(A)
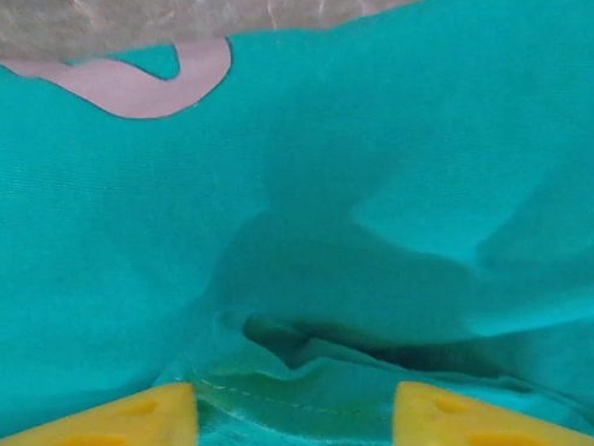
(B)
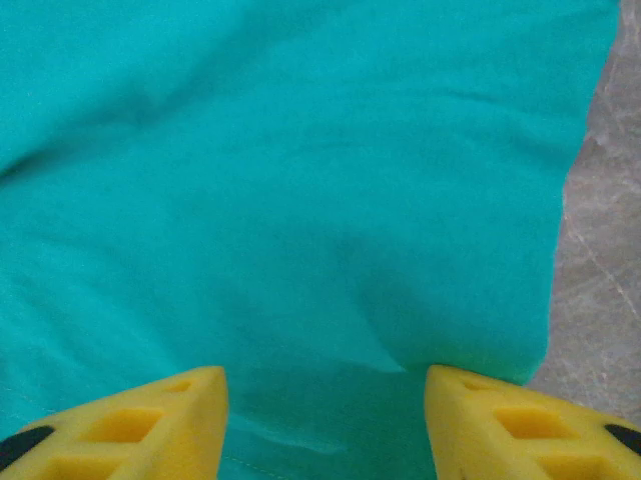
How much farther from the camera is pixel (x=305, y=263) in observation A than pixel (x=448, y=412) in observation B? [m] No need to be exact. 0.03 m
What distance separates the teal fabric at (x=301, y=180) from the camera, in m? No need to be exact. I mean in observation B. about 0.11 m
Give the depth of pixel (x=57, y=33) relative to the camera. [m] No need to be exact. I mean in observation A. about 0.12 m
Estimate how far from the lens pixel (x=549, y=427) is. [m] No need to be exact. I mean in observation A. about 0.07 m
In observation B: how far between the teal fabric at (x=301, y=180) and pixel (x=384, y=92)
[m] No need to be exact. about 0.03 m
